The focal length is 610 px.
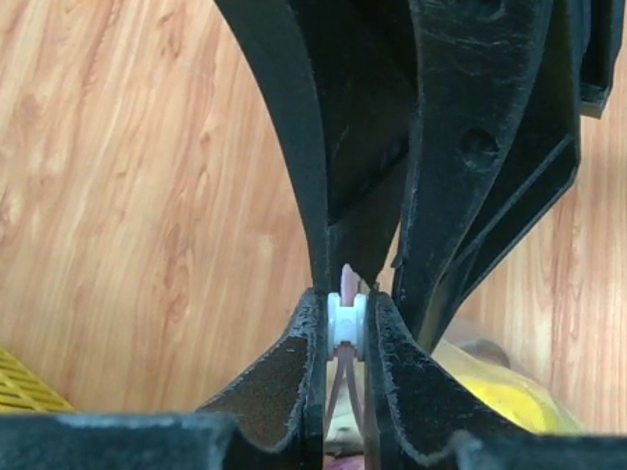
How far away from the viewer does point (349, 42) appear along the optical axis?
0.430ft

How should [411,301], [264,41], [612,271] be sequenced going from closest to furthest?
1. [264,41]
2. [411,301]
3. [612,271]

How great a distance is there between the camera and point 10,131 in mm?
598

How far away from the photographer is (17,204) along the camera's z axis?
57.1 centimetres

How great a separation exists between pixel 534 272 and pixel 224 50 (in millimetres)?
338

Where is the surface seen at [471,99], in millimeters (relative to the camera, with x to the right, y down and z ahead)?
(28, -24, 103)

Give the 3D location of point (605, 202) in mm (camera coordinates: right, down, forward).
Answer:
(218, -24, 434)

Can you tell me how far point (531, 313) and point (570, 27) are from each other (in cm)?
35.7

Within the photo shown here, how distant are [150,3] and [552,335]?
18.90 inches

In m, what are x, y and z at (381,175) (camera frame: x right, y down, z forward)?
(0.019, -0.016, 0.163)

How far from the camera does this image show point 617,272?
41.8cm

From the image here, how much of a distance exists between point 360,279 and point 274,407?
0.300 feet

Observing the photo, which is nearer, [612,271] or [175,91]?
[612,271]

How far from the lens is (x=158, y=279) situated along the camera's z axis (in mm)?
511

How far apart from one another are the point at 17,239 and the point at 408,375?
1.793 ft

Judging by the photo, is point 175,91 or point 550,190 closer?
point 550,190

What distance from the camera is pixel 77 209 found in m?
0.552

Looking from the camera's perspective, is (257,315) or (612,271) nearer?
(612,271)

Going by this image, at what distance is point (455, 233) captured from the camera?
126 mm

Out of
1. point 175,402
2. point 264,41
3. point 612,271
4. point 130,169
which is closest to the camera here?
point 264,41

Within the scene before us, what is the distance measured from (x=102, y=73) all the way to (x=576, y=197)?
1.456ft

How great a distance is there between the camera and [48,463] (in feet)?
0.111

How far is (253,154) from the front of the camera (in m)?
0.522
